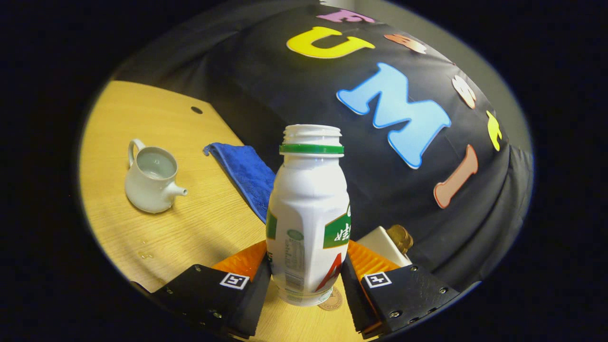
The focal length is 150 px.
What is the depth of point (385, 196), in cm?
42.0
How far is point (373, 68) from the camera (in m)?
0.340
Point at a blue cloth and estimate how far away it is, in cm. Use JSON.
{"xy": [250, 172], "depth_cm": 39.2}
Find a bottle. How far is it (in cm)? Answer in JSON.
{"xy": [309, 203], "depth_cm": 7.7}
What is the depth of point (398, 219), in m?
0.434
